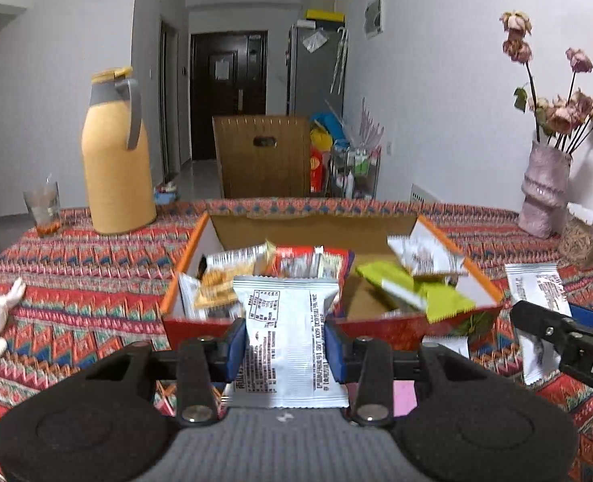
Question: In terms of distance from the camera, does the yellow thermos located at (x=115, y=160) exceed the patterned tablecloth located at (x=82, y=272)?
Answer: yes

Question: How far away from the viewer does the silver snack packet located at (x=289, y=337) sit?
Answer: 143 mm

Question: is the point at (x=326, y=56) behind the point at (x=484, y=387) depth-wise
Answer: yes

